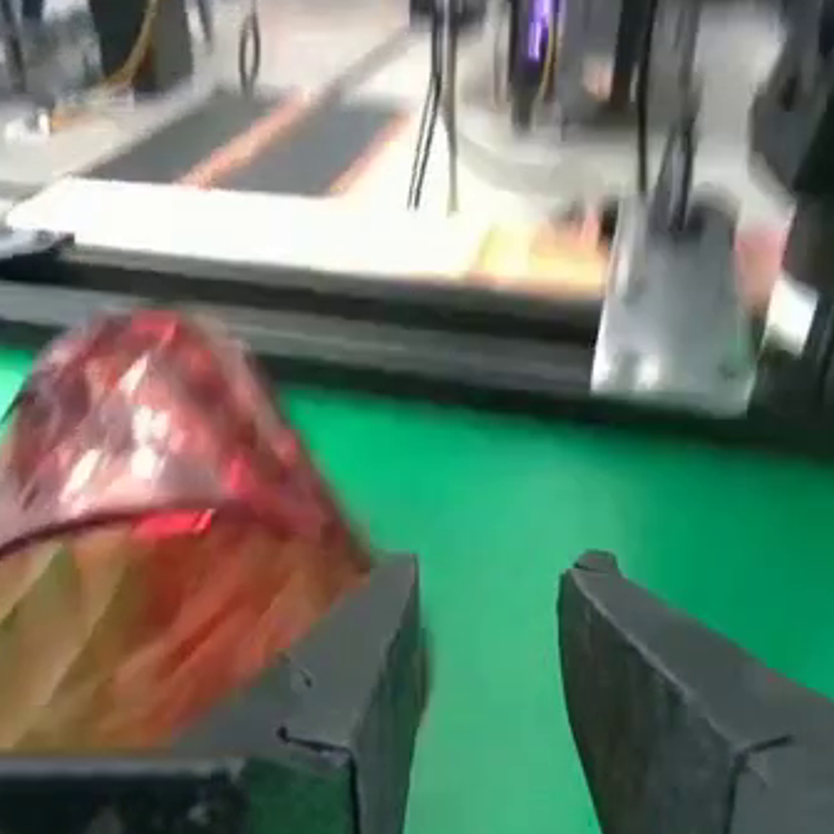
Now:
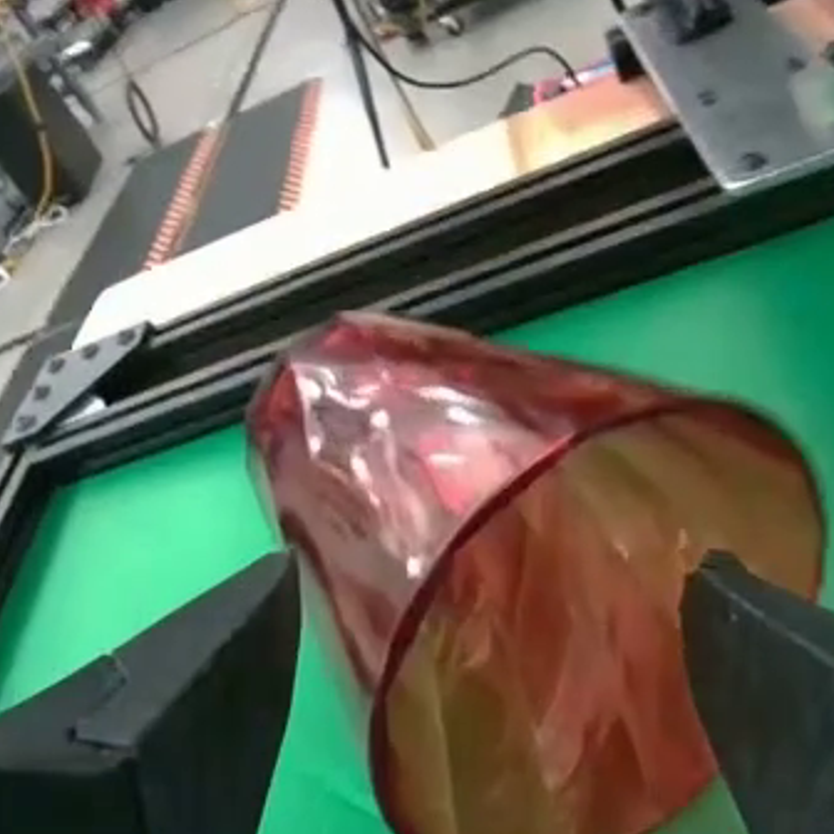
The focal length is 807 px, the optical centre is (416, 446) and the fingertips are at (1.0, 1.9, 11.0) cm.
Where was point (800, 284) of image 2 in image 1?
[634, 488]
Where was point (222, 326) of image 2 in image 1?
[134, 274]
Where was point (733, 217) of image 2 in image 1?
[596, 401]
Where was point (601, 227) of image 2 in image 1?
[497, 358]
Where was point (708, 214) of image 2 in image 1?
[576, 388]
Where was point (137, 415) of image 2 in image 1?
[6, 310]
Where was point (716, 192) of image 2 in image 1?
[590, 372]
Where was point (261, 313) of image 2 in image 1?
[178, 281]
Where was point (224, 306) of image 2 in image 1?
[149, 259]
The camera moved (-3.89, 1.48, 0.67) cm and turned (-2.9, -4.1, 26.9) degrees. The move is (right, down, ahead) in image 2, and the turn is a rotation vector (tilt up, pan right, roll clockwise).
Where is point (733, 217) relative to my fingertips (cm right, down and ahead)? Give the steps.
In image 1: (596, 401)
Lens distortion: small
With the camera's turn undone = (596, 401) rotated by (2.9, 4.1, -26.9) degrees = (606, 268)
Disparity in x = 606 - 733 = -127 px
Pixels from centre = 606 - 416 = 190 px
Depth = (focal length * move right - pixels from centre * move ahead) / disparity = (807 * (-3.89) - 190 * 0.67) / (-127) = (-3139.23 - 127.3) / (-127) = -3266.53 / (-127) = 25.7 cm
Right of the camera = (x - centre x) * depth / focal length = (733 - 416) * 25.7 / 807 = 10.1 cm
Down from the camera = (y - centre y) * depth / focal length = (217 - 446) * 25.7 / 807 = -7.3 cm
Offset = (right, down, depth) - fingertips = (10.1, -7.3, 25.7) - (1.0, 1.9, 11.0) = (9.1, -9.2, 14.7) cm
Would closing now pinch that exact spot? no
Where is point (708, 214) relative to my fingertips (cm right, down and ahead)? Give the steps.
In image 1: (576, 388)
Lens distortion: small
With the camera's turn undone = (576, 388) rotated by (2.9, 4.1, -26.9) degrees = (582, 266)
Disparity in x = 582 - 708 = -126 px
Pixels from centre = 582 - 416 = 166 px
Depth = (focal length * move right - pixels from centre * move ahead) / disparity = (807 * (-3.89) - 166 * 0.67) / (-126) = (-3139.23 - 111.22) / (-126) = -3250.45 / (-126) = 25.8 cm
Right of the camera = (x - centre x) * depth / focal length = (708 - 416) * 25.8 / 807 = 9.3 cm
Down from the camera = (y - centre y) * depth / focal length = (214 - 446) * 25.8 / 807 = -7.4 cm
Offset = (right, down, depth) - fingertips = (9.3, -7.4, 25.8) - (1.0, 1.9, 11.0) = (8.3, -9.3, 14.8) cm
Would closing now pinch that exact spot? no
